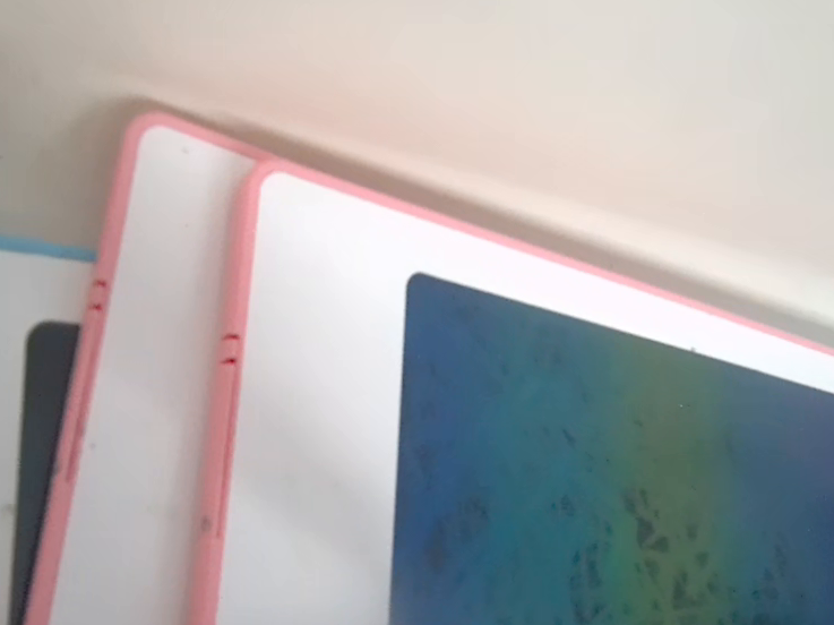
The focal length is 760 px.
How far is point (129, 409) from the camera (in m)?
0.104
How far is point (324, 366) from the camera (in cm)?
11.4
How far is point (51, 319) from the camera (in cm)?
10.6
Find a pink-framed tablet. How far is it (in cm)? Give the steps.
Pixel: (110, 572)
Opposite edges: (42, 529), (190, 558)
Apparent span = sqrt((190 - 42)**2 + (558 - 529)**2) = 151 px
Actual span ~ 1.9 cm
Distance from the camera = focal length * actual span / apparent span = 760 * 1.9 / 151 = 9.6 cm
